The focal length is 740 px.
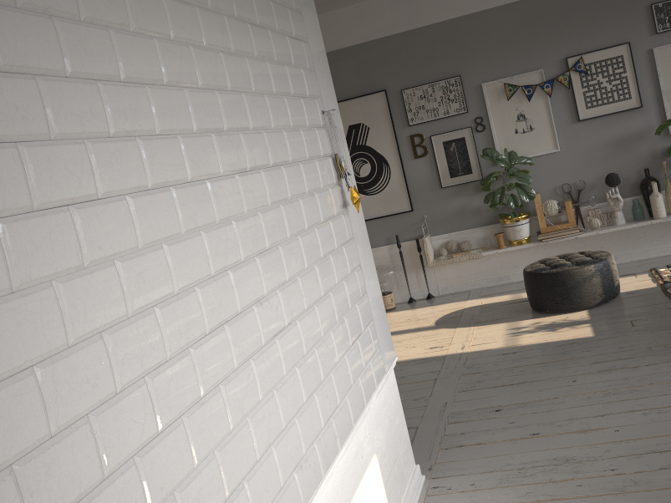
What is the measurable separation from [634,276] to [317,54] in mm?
4245

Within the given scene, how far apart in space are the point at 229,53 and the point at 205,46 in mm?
153

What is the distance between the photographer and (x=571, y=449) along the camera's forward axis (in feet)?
11.2

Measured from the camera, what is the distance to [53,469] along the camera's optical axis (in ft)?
3.95

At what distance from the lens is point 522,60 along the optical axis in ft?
22.4

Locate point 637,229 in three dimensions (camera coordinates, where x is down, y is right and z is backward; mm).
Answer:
(-206, 2833, -6828)

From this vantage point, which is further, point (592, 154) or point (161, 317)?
point (592, 154)

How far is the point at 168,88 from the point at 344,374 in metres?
1.27

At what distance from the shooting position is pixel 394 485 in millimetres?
3087

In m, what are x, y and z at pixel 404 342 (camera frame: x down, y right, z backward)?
(0.73, 0.56, -5.98)

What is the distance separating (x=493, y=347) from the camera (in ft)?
17.3

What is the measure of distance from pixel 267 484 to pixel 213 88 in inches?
41.9

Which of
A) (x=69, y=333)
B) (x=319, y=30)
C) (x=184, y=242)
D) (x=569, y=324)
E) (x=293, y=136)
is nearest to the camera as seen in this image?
(x=69, y=333)

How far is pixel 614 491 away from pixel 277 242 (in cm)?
176

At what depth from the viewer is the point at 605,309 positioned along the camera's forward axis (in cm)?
551

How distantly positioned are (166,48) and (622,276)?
5.49 metres

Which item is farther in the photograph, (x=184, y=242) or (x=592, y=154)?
(x=592, y=154)

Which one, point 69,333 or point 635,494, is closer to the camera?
point 69,333

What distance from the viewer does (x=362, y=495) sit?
2674 millimetres

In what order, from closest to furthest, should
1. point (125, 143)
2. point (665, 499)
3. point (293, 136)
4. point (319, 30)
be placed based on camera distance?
point (125, 143) < point (293, 136) < point (665, 499) < point (319, 30)

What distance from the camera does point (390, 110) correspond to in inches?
284

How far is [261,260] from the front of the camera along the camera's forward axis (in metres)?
2.14

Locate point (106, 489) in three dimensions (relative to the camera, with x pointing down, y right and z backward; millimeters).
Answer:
(409, -394, -1321)
